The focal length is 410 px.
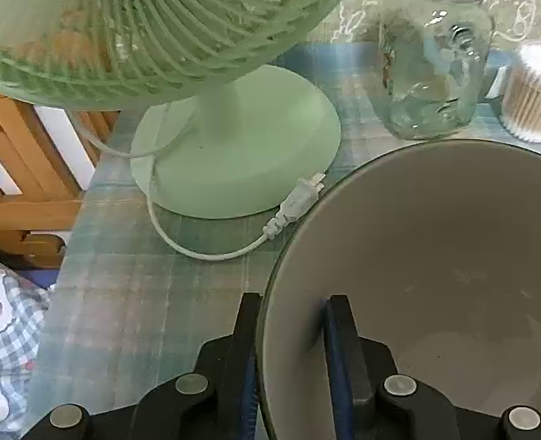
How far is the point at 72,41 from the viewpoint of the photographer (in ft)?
0.429

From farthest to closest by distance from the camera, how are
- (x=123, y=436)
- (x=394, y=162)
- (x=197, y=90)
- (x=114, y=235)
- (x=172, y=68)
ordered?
(x=114, y=235)
(x=197, y=90)
(x=172, y=68)
(x=394, y=162)
(x=123, y=436)

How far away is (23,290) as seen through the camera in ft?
1.728

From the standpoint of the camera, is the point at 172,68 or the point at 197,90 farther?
the point at 197,90

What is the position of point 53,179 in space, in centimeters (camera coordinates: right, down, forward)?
(-30.9, -5.4, 52.6)

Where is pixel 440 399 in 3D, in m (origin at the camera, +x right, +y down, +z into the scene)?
(0.033, 0.036, 0.072)

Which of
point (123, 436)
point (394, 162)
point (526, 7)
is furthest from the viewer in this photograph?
point (526, 7)

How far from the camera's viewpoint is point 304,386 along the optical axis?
0.099m

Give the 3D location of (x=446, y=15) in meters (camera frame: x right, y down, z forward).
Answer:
(0.112, -0.131, 0.224)

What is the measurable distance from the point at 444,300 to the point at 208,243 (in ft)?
0.562

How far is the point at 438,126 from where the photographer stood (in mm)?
297

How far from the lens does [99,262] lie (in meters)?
0.275

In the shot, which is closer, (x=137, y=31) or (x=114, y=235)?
(x=137, y=31)

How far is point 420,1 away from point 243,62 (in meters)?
0.132

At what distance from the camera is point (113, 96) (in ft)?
0.553

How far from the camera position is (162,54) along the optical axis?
148 millimetres

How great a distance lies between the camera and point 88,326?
0.246 m

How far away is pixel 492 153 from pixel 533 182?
1.8 cm

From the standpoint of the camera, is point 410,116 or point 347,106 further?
point 347,106

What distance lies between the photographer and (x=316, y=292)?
0.114 meters

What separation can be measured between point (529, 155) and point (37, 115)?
1.749 ft

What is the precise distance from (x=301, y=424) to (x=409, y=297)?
0.225 feet

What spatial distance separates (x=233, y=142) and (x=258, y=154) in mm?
23
